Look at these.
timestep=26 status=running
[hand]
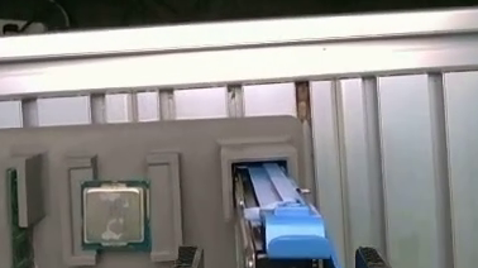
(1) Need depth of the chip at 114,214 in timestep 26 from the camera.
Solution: approx. 26.9 cm
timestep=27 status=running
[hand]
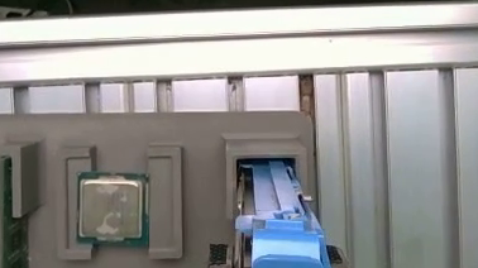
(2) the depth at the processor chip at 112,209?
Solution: approx. 25.9 cm
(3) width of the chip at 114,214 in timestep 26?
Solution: approx. 3.5 cm
